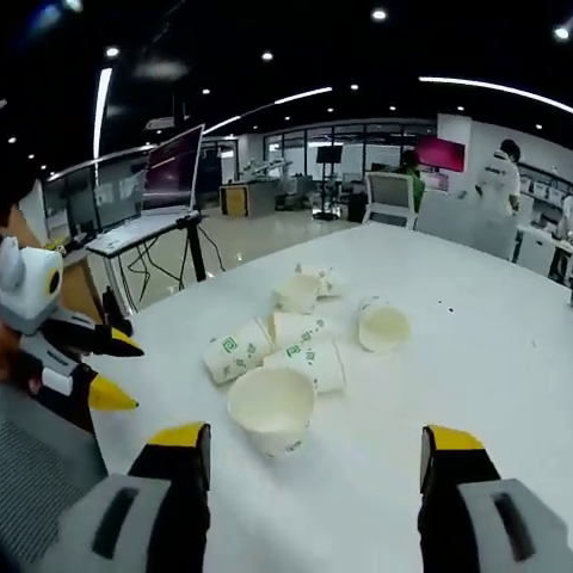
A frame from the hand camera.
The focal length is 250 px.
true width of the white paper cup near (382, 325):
74 millimetres
